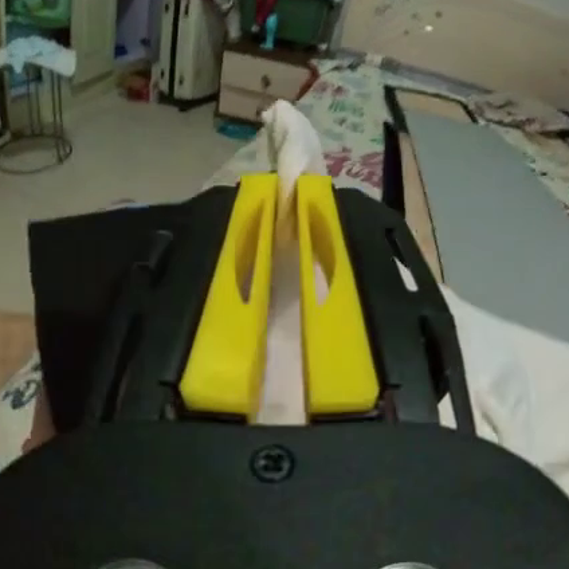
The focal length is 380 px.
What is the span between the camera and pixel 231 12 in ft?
6.799

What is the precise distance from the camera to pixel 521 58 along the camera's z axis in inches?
80.31

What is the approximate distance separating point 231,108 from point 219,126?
0.204 m

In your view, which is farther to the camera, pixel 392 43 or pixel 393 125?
pixel 392 43

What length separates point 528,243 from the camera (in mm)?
877

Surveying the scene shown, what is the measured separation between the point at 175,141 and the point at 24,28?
1263 mm

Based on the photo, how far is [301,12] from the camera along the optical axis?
1.962 m

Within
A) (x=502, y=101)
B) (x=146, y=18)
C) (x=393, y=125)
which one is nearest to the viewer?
(x=393, y=125)

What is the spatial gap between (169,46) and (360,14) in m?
1.425

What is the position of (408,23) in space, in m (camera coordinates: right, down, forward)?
(0.909, -1.772, 2.113)

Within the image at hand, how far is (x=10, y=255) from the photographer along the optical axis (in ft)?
4.428

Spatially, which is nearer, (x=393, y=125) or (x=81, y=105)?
(x=393, y=125)

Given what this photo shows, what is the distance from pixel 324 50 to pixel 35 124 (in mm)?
2028

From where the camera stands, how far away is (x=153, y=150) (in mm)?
2112

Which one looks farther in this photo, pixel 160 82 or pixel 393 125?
pixel 160 82

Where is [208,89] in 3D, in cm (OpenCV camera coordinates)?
(-58.4, -143.9, 252.3)

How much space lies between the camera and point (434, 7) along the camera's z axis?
6.573 feet

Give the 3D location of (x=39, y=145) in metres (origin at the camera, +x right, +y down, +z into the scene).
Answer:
(-1.535, -0.761, 1.928)

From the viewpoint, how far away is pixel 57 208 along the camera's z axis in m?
1.601

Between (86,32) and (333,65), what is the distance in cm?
178.1

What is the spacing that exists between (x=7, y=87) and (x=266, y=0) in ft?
5.749

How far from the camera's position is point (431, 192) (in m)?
1.014

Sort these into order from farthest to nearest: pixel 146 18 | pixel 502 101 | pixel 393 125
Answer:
pixel 146 18
pixel 502 101
pixel 393 125
